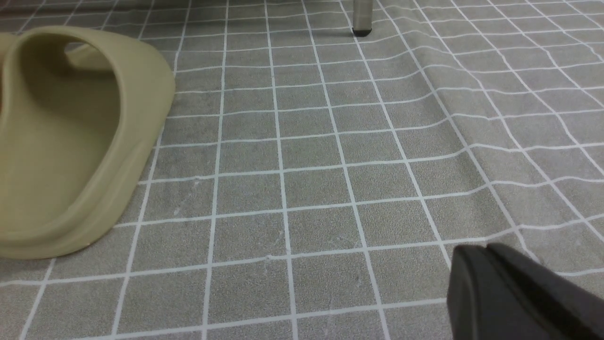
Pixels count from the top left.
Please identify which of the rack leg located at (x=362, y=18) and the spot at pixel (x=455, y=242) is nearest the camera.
the spot at pixel (x=455, y=242)

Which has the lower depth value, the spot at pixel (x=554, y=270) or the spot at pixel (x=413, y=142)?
the spot at pixel (x=554, y=270)

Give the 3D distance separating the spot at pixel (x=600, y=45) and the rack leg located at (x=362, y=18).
25.7 cm

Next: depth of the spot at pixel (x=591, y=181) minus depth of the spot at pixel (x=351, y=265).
4.6 cm

